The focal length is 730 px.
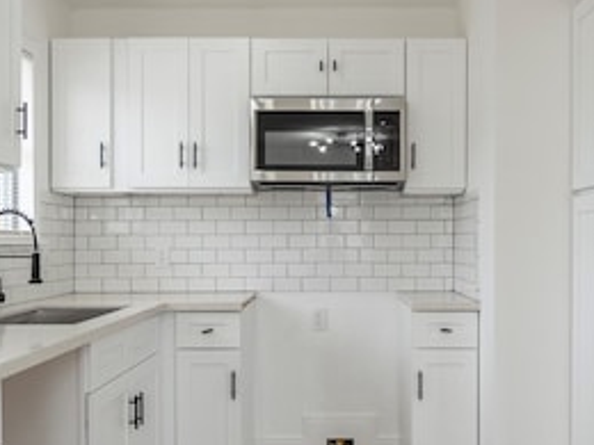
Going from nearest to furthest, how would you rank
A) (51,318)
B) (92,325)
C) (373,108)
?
(92,325), (51,318), (373,108)

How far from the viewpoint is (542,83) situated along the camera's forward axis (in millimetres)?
3134

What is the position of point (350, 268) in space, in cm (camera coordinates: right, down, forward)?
(30, 26, 408)

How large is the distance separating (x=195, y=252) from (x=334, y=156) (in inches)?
40.6

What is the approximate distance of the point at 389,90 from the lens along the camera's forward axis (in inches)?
146

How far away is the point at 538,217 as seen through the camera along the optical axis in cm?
312

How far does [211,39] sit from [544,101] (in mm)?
1680

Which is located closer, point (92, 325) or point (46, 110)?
point (92, 325)

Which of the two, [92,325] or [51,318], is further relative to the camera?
[51,318]

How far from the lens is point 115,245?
4.12 m

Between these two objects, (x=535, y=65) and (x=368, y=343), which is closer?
(x=535, y=65)

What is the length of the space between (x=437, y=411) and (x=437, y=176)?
3.81ft

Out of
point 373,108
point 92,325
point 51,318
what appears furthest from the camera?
point 373,108

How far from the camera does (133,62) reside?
12.5ft

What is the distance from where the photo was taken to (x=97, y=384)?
2520 mm

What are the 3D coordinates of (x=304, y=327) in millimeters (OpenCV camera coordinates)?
(46, 593, 4074)

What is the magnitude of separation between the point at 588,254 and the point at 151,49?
2339 millimetres

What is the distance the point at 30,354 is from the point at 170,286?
222cm

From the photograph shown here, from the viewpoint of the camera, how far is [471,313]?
3.30 metres

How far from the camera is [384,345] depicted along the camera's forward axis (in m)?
4.06

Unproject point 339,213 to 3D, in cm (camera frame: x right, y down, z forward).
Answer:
(24, -5, 409)

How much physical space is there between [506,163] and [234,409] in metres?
1.67

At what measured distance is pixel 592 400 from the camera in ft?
9.33
